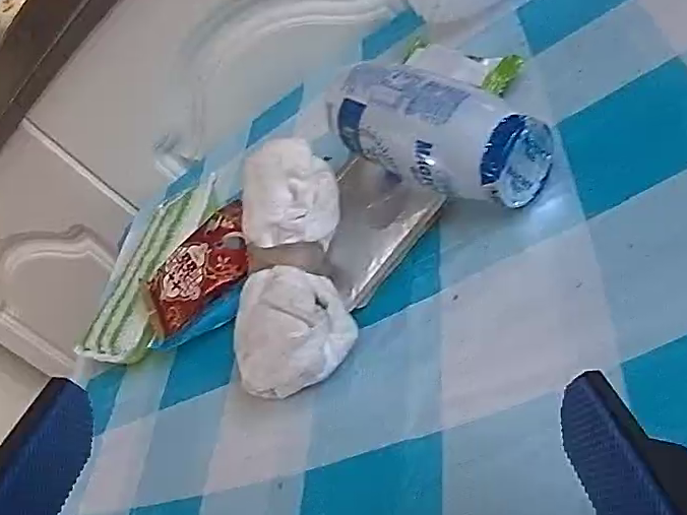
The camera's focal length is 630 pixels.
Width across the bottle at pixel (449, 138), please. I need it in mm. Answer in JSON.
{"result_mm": 39}
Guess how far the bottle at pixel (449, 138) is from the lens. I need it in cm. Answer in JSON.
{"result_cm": 20.8}
